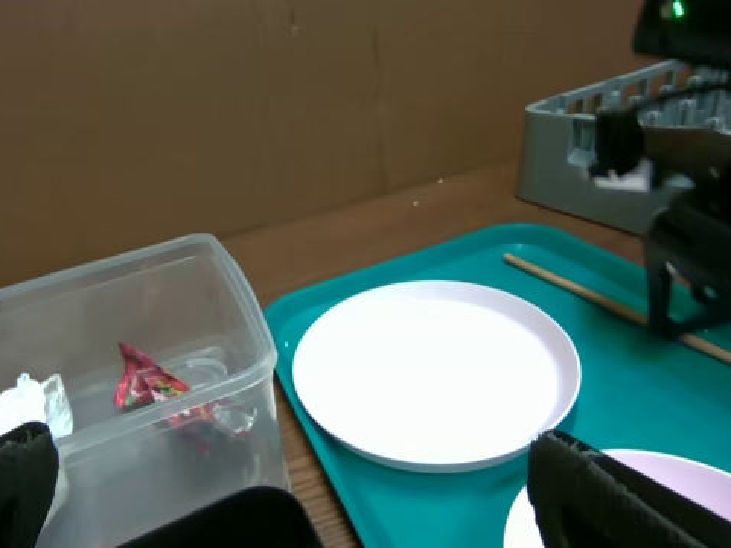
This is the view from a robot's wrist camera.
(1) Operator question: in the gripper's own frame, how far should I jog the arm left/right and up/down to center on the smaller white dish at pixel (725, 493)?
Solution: 17.4 cm right, then 9.4 cm down.
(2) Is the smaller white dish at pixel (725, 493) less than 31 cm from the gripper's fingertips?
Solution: Yes.
